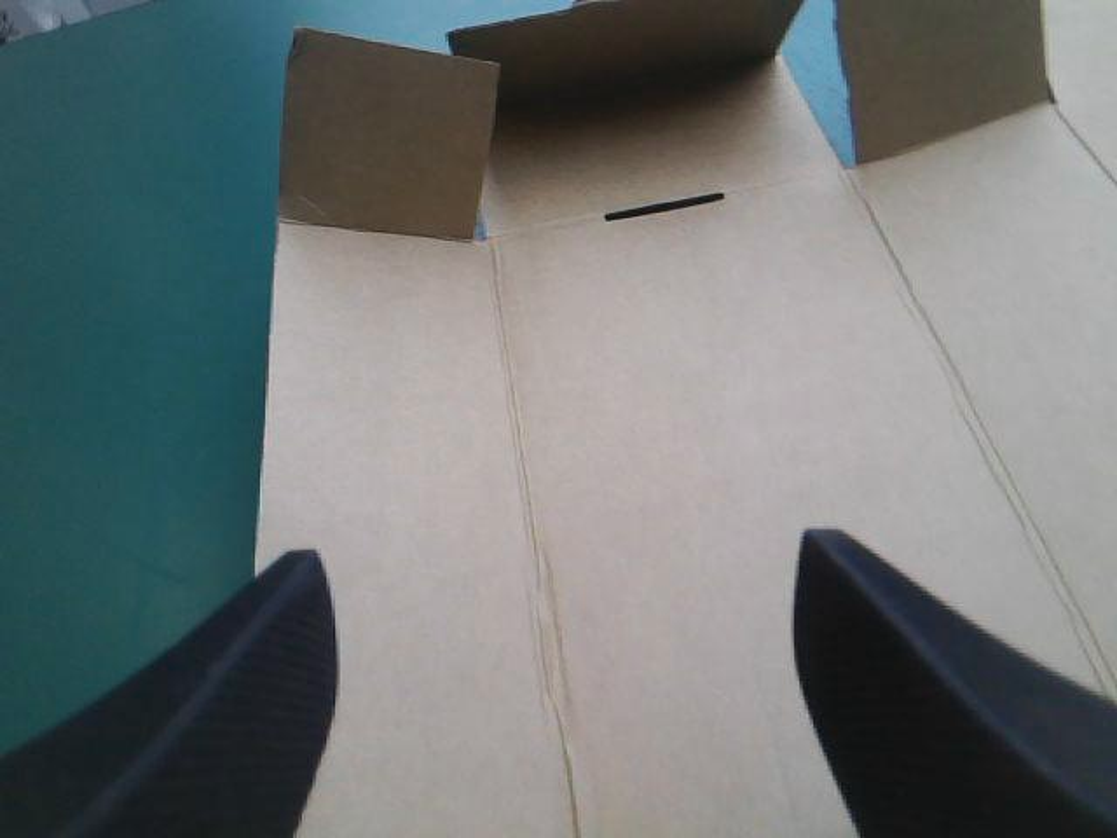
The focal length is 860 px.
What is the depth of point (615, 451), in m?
0.349
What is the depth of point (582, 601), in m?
0.314
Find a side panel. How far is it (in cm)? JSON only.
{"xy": [400, 524], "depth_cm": 34.1}
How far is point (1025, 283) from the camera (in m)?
0.373
